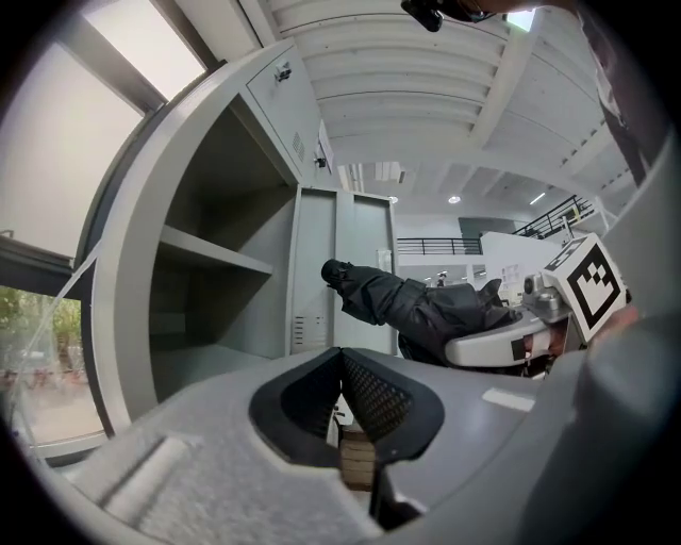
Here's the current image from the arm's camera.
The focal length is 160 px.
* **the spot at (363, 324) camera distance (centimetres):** 35
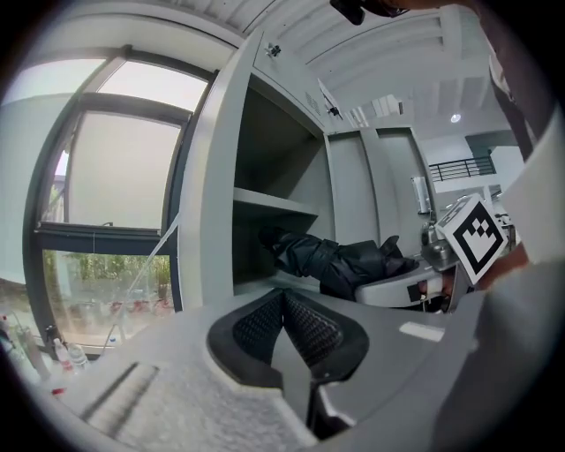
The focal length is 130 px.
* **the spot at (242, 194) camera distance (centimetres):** 20
